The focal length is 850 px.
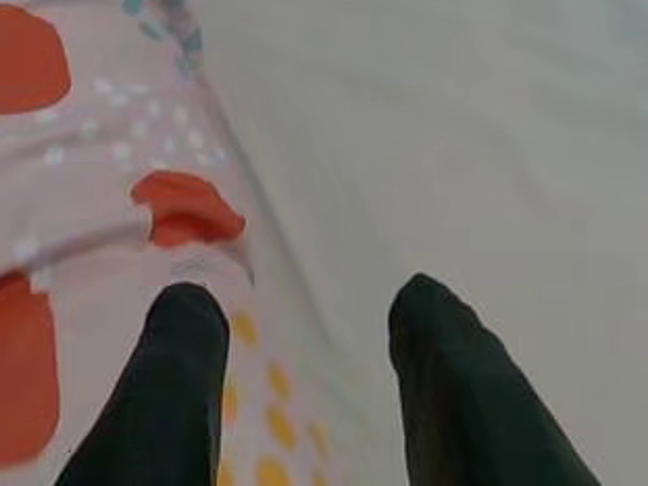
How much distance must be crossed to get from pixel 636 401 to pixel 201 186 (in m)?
0.21

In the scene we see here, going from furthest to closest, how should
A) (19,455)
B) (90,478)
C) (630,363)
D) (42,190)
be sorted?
1. (630,363)
2. (42,190)
3. (19,455)
4. (90,478)

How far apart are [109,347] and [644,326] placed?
25.7cm

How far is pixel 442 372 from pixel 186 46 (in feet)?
1.28

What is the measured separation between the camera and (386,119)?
1.606 feet

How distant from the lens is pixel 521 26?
0.53m

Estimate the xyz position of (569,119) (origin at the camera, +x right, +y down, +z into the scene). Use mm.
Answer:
(136, -69, 484)

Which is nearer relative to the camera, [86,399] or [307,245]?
[86,399]

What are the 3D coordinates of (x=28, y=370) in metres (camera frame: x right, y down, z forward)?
(-0.088, 0.038, 0.249)

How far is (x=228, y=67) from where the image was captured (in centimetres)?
52.1

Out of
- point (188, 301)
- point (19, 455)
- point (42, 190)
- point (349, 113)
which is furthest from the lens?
point (349, 113)

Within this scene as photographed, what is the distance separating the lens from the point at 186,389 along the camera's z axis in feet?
0.27

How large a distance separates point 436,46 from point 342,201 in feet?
0.44

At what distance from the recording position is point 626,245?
1.420ft

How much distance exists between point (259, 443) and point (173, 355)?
183mm

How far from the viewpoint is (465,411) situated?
81 mm

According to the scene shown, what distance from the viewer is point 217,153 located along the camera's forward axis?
0.37 m

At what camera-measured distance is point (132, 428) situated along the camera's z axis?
0.246ft

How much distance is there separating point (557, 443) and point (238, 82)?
0.46 m

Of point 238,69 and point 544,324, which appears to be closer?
point 544,324

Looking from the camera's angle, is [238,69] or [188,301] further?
[238,69]

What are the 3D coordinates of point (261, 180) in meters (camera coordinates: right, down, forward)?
(-0.035, -0.035, 0.466)

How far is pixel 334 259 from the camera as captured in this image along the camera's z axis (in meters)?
0.43
